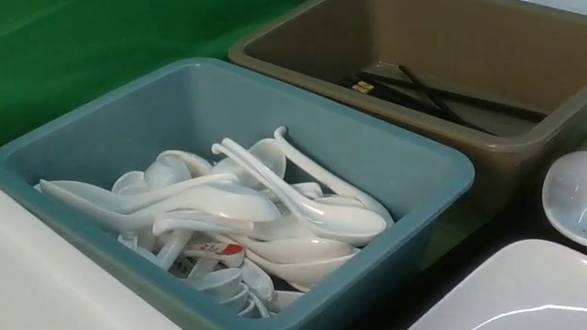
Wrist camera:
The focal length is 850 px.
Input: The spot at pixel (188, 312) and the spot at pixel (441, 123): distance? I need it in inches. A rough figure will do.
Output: 10 inches
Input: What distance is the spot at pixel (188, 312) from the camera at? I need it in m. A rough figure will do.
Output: 0.50 meters
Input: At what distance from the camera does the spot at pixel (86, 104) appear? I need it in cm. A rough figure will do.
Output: 73 centimeters
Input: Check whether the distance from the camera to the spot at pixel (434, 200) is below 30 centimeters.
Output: no
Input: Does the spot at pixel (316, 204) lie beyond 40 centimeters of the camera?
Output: yes
